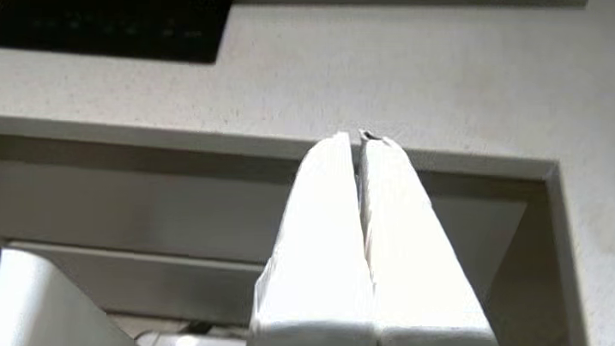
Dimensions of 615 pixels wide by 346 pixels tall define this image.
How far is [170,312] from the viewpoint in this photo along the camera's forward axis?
123.7cm

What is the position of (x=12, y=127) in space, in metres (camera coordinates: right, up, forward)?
(-0.351, 0.054, 0.650)

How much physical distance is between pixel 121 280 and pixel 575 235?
2.796 feet

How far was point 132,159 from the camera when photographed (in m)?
0.708

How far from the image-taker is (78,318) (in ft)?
1.164

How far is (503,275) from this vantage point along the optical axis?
0.827 m

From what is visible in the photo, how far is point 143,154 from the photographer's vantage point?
692 millimetres

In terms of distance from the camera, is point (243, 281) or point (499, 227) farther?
point (243, 281)

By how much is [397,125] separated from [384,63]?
9.8cm

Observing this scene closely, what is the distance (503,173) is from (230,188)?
348mm

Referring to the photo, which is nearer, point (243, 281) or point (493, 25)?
point (493, 25)

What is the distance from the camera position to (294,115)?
635 millimetres

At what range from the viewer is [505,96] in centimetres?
65.4

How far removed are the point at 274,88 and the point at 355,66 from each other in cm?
10.4

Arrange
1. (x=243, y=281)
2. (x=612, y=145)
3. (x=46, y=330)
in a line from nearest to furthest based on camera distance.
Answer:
(x=46, y=330)
(x=612, y=145)
(x=243, y=281)

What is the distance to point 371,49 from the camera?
2.280 ft

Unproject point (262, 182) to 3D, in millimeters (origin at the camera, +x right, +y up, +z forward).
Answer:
(-58, -13, 719)

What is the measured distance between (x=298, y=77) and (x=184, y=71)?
0.451ft

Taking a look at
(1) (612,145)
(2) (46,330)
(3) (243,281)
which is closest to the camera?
(2) (46,330)

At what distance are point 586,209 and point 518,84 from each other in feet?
0.574

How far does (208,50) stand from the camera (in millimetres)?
684

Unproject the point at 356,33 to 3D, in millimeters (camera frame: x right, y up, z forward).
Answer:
(62, 177, 708)
